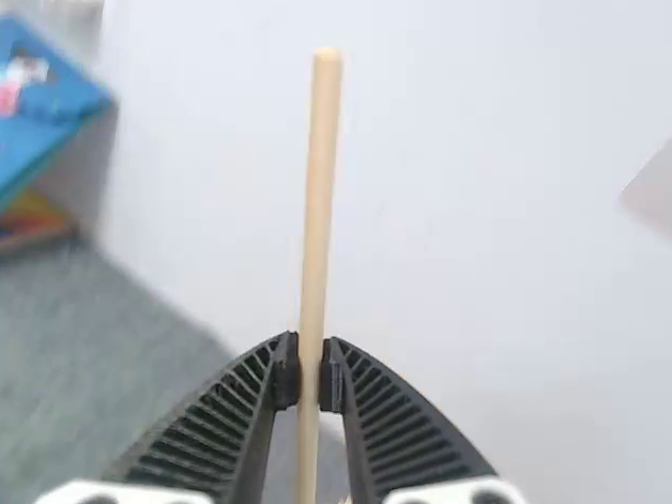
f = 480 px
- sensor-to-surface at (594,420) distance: 406 millimetres.
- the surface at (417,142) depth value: 397 millimetres.
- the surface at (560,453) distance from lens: 430 millimetres.
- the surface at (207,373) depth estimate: 529 millimetres.
